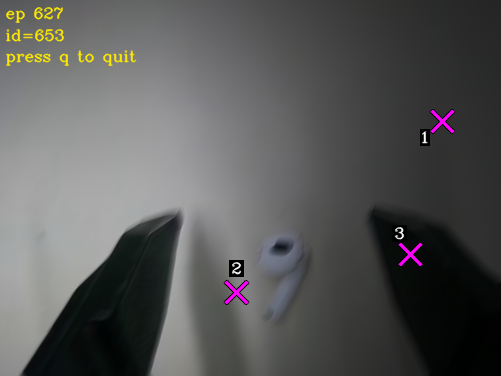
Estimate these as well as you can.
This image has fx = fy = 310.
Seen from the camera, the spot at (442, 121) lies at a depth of 10.8 cm.
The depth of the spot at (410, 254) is 7.5 cm.
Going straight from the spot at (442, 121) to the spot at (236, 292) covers 9.6 cm.
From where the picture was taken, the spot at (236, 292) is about 11.0 cm away.
